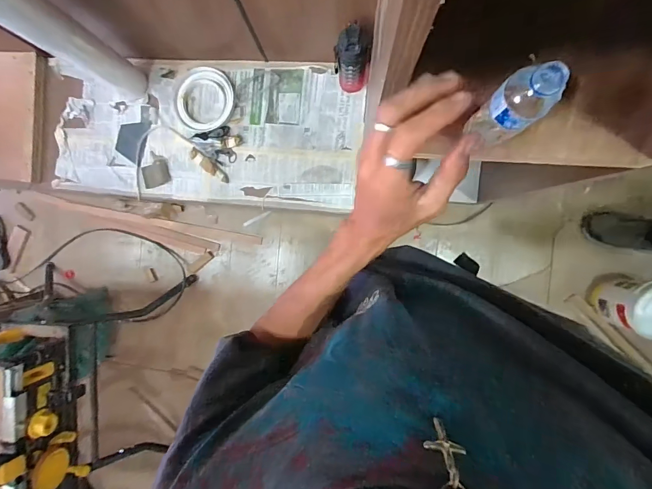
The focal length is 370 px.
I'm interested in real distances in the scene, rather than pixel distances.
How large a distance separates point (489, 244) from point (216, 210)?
108.1cm

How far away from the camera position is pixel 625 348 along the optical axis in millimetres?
1375

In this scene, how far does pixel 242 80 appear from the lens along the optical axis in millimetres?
1072

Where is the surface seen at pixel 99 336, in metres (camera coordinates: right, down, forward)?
(-0.847, 0.345, 1.285)

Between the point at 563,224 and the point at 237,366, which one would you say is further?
the point at 563,224

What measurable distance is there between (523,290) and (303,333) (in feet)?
4.192

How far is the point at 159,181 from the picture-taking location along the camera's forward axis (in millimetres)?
1114

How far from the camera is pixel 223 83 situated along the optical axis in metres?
1.070

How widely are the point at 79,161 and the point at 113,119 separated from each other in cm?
18.9

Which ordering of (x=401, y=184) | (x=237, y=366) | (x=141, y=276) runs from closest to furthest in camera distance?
(x=401, y=184) < (x=237, y=366) < (x=141, y=276)

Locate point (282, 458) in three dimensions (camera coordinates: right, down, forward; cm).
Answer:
(-2.6, 12.4, 21.0)

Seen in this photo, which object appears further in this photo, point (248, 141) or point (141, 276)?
point (141, 276)

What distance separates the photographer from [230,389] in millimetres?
312

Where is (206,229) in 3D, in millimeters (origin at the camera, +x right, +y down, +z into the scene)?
(-532, -65, 1568)

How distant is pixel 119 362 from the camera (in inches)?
54.92

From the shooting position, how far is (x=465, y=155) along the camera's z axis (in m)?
0.280

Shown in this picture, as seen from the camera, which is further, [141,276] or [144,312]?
[141,276]

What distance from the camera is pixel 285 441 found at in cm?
22.2

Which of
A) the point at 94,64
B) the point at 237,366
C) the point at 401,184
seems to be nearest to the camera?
the point at 401,184

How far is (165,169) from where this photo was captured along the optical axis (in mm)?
1112

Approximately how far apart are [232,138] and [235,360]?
0.868 m

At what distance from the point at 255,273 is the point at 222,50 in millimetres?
865

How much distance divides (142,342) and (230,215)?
2.125 ft
